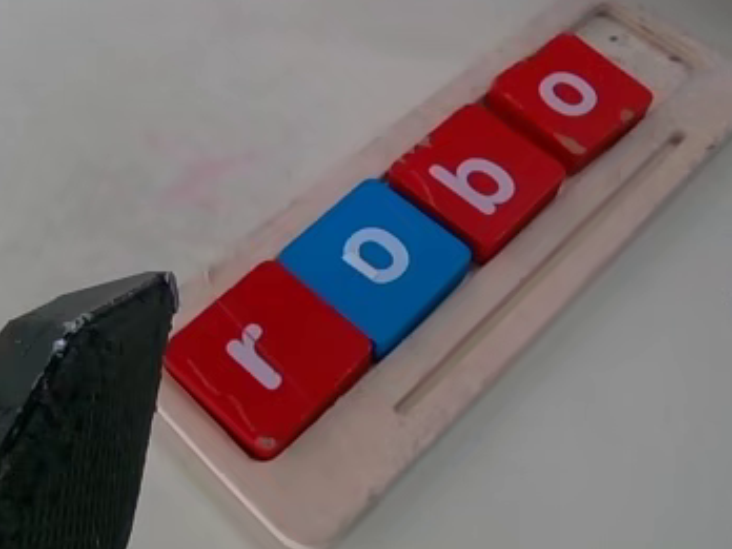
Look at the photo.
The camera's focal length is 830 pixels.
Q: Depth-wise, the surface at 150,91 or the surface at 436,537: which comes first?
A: The surface at 436,537
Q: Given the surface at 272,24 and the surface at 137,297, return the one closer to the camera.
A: The surface at 137,297
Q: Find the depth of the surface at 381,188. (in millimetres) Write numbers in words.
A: One hundred ninety-two millimetres
